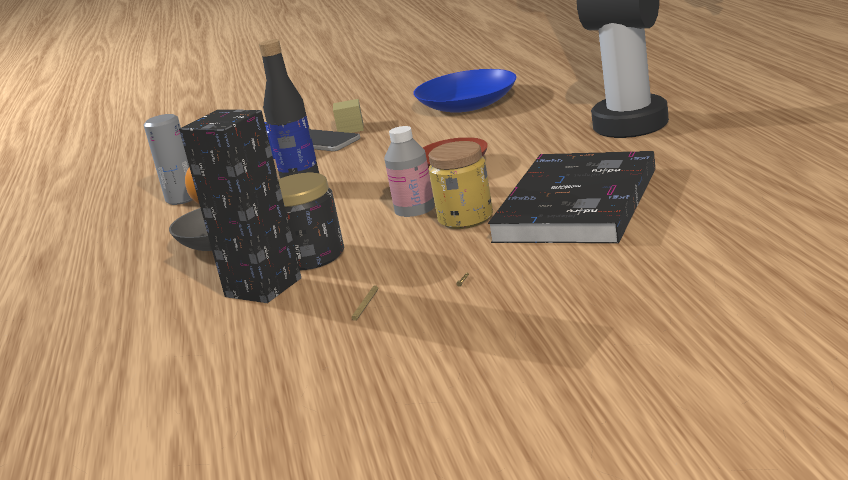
Check: the jar @ (460, 185) nearer than 2.2 metres to camera? Answer yes or no.
Answer:
Yes
The bowl @ (465, 89) or the can @ (168, 156): which one is farther away from the camera?
Answer:
The bowl
What's the distance from my viewpoint to point (421, 188)?
Answer:
Approximately 1.46 metres
